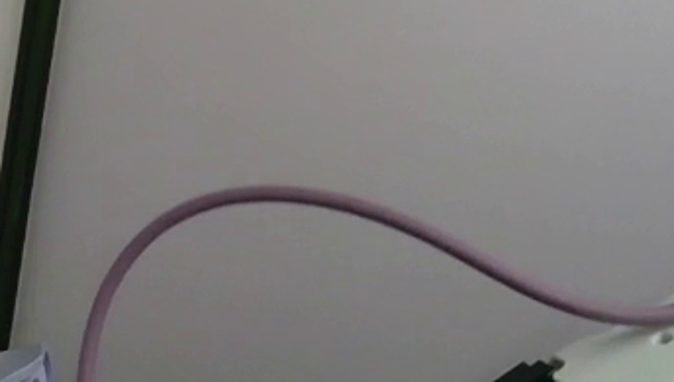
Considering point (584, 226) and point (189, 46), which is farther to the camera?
point (189, 46)

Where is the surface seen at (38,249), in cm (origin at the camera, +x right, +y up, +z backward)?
(-33.6, -6.6, -91.8)

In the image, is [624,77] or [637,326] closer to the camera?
[637,326]

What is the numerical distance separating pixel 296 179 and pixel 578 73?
253 mm

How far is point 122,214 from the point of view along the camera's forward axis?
87.7 centimetres

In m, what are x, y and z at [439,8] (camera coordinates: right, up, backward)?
(0.083, 0.155, -0.763)

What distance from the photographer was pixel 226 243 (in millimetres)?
836

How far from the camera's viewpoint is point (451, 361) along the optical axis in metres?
0.773

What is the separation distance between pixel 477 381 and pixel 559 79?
26.1 cm

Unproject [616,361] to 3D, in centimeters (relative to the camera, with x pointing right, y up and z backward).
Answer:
(9.4, -6.0, -32.2)

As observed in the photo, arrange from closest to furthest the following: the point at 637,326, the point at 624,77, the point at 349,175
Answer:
1. the point at 637,326
2. the point at 624,77
3. the point at 349,175

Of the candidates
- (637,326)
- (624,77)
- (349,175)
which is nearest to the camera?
(637,326)

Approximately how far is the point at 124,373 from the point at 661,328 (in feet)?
2.169

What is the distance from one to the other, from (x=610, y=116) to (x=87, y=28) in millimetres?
512

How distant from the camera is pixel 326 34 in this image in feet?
2.608

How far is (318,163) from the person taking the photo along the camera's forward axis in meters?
0.804

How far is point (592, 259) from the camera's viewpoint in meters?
0.736

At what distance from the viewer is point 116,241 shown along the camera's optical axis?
34.68 inches

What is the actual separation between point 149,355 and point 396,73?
1.242ft

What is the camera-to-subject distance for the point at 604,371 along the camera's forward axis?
1.047 ft

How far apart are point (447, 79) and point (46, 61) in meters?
0.430

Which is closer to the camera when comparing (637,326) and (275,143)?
(637,326)

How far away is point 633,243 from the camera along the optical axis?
72.6cm
